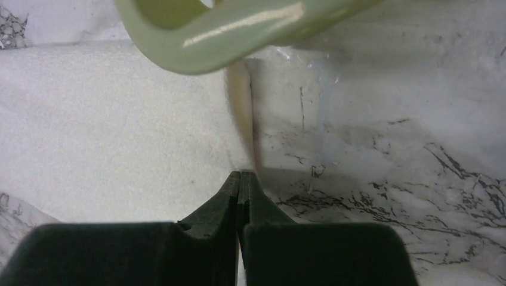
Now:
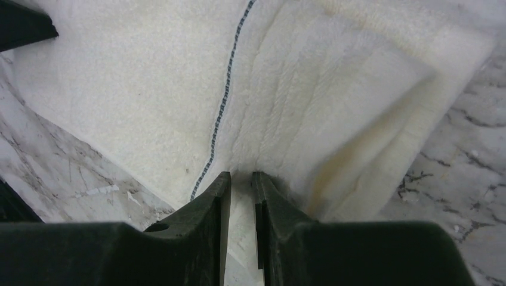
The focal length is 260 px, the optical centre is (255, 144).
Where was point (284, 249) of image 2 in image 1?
on the gripper
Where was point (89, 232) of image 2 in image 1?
on the gripper
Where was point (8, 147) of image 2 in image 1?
out of view
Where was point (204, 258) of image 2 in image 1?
on the gripper
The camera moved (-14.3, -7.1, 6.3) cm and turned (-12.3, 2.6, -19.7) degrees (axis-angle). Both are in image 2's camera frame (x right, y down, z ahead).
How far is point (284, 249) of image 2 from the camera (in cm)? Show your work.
In image 1: it moves with the camera, so can't triangulate
Depth by eye ~ 4.6 cm
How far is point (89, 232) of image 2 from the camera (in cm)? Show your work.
In image 1: it moves with the camera, so can't triangulate
Depth by eye ~ 3.3 cm
